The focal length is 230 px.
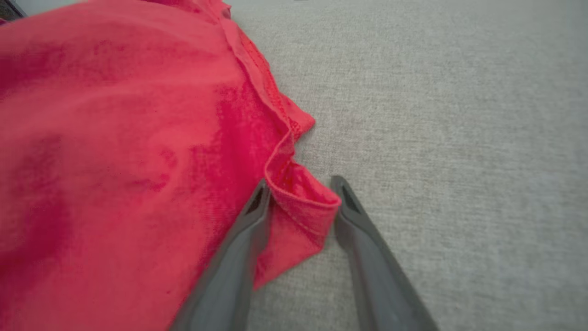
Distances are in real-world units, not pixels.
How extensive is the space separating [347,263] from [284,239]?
0.083 ft

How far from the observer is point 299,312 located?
7.6cm

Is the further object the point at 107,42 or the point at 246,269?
the point at 107,42

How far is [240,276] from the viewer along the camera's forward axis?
6.6 centimetres

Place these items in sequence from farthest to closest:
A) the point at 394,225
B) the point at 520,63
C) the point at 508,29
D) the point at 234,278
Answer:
the point at 508,29 > the point at 520,63 > the point at 394,225 > the point at 234,278

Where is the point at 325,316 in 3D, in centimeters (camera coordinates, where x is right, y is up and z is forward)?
(1.1, -5.0, 7.4)

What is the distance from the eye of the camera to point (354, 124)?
4.59 inches

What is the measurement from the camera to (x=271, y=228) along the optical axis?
92 mm

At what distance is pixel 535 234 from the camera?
0.078m

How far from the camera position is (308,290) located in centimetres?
7.9

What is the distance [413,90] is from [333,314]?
4.58 inches

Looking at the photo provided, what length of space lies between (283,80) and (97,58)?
0.123 m

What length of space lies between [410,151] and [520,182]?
0.043 m

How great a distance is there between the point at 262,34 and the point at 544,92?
0.629 ft

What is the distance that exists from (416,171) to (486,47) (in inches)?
4.58

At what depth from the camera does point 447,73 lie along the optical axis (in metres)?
0.130

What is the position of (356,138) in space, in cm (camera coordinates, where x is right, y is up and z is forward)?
(3.1, 1.3, 11.1)

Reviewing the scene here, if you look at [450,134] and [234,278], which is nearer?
[234,278]

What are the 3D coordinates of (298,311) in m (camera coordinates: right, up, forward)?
(0.001, -0.050, 0.076)

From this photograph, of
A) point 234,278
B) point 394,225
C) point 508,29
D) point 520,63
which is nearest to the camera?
point 234,278

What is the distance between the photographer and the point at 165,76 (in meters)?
0.145

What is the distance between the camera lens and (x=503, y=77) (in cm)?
12.4
